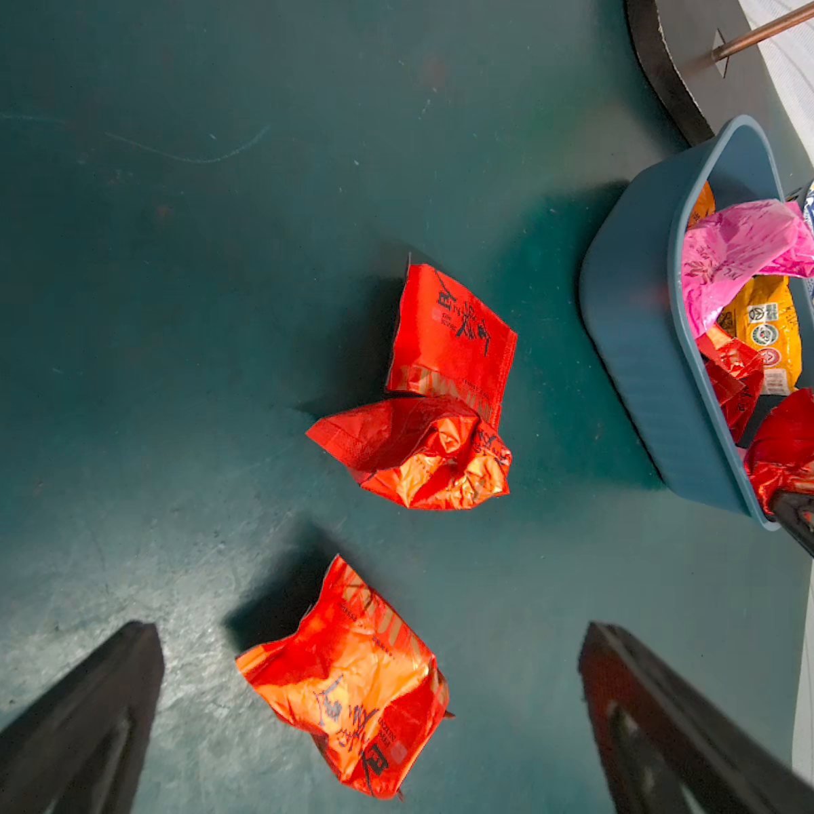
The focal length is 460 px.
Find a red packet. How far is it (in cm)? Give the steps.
Pixel: (350, 682)
Opposite edges: (299, 625), (421, 751)
Apparent size = √((421 − 299)² + (751 − 625)²) = 175 px
Actual size ≈ 6.7 cm
Depth = focal length × actual size ÷ apparent size = 460 × 6.7 ÷ 175 = 17.6 cm
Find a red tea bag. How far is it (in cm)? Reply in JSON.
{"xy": [793, 459], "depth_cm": 28.5}
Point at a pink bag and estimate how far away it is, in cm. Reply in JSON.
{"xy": [757, 239], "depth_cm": 25.2}
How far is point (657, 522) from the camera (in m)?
0.353
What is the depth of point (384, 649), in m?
0.180
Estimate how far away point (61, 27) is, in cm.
14.4
